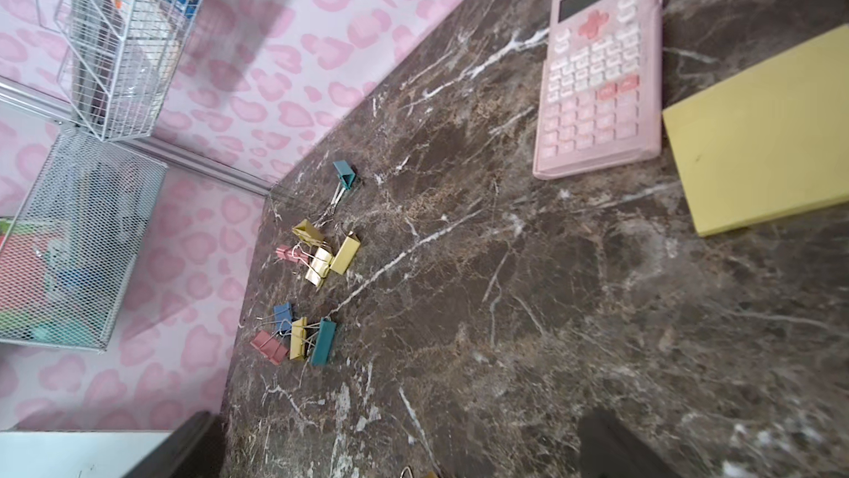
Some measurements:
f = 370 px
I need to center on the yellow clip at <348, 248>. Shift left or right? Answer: left
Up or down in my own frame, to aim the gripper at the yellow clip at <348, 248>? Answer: down
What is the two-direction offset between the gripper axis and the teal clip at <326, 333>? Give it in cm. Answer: left: 8.9, down: 24.4
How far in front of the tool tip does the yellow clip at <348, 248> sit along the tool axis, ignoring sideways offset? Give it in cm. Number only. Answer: 35.9
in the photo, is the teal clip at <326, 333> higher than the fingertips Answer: yes
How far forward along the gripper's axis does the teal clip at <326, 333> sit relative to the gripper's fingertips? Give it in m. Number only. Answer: 0.301
